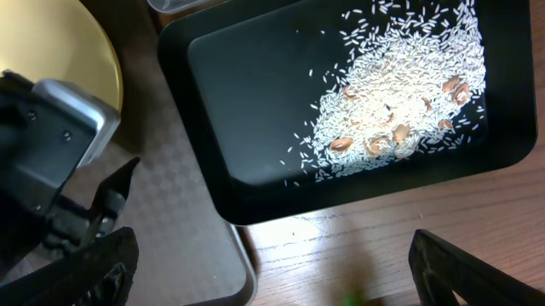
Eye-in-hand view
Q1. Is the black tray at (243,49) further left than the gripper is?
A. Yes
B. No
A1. A

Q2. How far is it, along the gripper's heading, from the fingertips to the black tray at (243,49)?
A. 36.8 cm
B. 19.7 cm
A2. B

